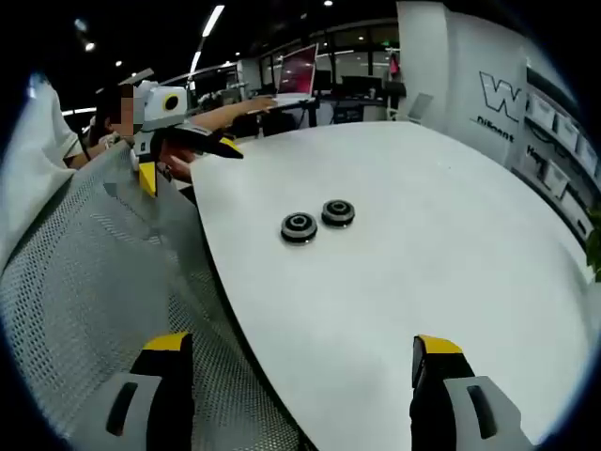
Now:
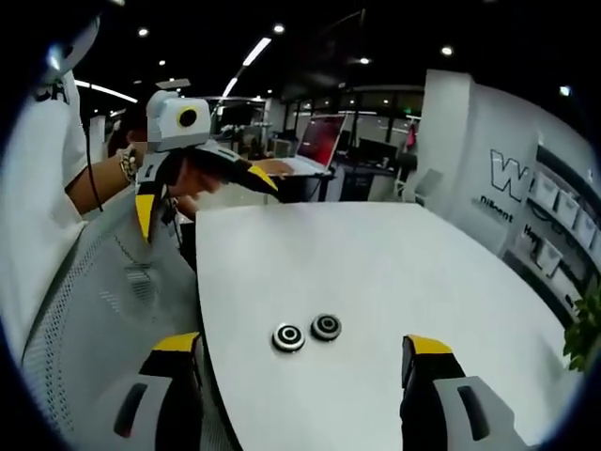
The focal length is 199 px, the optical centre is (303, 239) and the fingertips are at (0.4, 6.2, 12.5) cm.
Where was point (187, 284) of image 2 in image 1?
[188, 218]
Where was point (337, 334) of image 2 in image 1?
[351, 217]
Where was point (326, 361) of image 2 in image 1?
[340, 248]
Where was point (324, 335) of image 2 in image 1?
[336, 219]
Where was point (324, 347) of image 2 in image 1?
[337, 232]
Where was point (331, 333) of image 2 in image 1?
[344, 215]
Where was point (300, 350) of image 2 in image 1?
[312, 238]
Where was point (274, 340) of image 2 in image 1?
[283, 231]
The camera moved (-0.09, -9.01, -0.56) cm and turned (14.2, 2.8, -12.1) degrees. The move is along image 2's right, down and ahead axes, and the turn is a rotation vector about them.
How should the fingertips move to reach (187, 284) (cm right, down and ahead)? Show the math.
In image 1: (188, 218)
Lens distortion: too large to triangulate
Depth by eye ≈ 29.8 cm
Right of the camera ≈ -20.1 cm
Down from the camera ≈ 7.8 cm
From the fingertips = (right, down, depth) − fingertips = (-20.1, 7.8, 29.8) − (0.4, 6.2, 12.5) = (-20.5, 1.6, 17.3) cm
Is that point where the fingertips would close? no
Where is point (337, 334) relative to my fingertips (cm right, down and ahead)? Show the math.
In image 1: (351, 217)
Lens distortion: too large to triangulate
Depth by eye ≈ 25.5 cm
Right of the camera ≈ 4.8 cm
Down from the camera ≈ 13.5 cm
From the fingertips = (right, down, depth) − fingertips = (4.8, 13.5, 25.5) − (0.4, 6.2, 12.5) = (4.4, 7.3, 13.0) cm
Is that point where the fingertips would close? no
